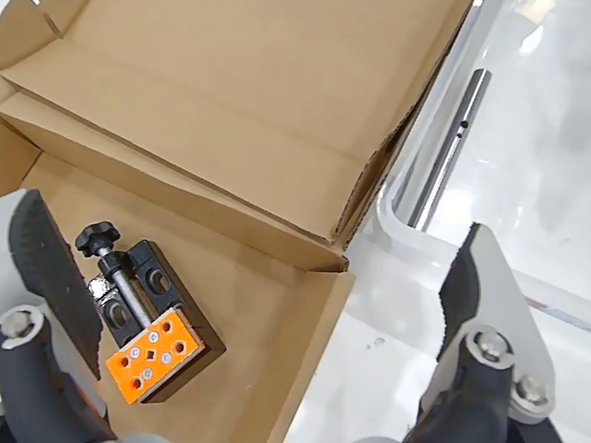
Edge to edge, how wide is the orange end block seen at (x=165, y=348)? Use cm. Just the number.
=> 3.3
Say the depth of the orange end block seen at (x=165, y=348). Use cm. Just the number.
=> 25.3
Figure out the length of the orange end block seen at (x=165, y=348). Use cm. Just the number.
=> 5.8
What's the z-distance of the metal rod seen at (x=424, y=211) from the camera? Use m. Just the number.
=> 0.286
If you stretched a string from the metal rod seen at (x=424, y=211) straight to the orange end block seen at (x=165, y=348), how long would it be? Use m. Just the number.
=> 0.197
